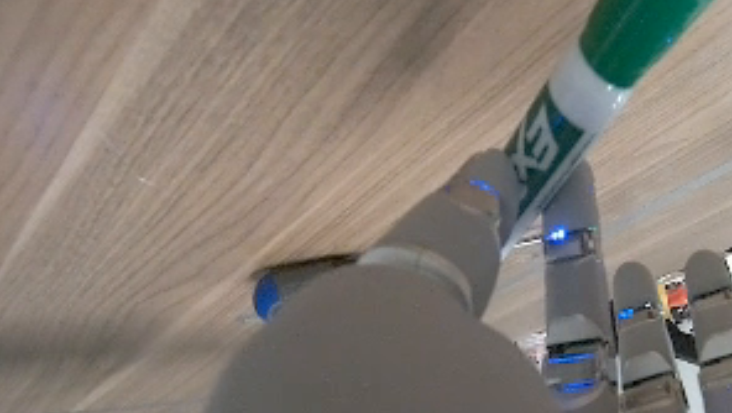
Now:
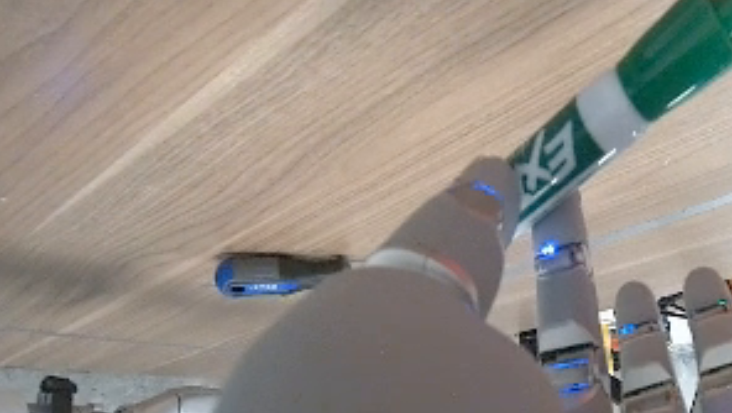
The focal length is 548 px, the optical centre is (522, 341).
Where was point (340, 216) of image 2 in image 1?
[417, 180]
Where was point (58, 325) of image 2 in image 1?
[69, 403]
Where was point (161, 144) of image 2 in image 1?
[146, 88]
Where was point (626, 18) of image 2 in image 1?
out of view
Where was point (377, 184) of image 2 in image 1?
[477, 111]
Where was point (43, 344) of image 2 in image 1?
out of view
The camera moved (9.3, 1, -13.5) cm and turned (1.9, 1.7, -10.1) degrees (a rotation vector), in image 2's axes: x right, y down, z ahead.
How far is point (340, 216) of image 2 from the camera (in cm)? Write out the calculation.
Same point in image 1: (417, 180)
Lens distortion: small, but non-square pixels can throw off triangulation
Estimated depth ≈ 43.5 cm
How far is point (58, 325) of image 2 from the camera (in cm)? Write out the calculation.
Same point in image 1: (69, 403)
Lens distortion: small
With the camera's turn undone = (69, 403) rotated by (-1.9, -1.7, 10.1) degrees = (34, 339)
Disparity in x = 34 - 58 = -24 px
Pixels from centre = 34 - 522 = -488 px
Depth = (focal length * move right - pixels from centre * move ahead) / disparity = (548 * 9.3 - (-488) * (-13.5)) / (-24) = (5096.4 - 6588) / (-24) = -1491.6 / (-24) = 62.1 cm
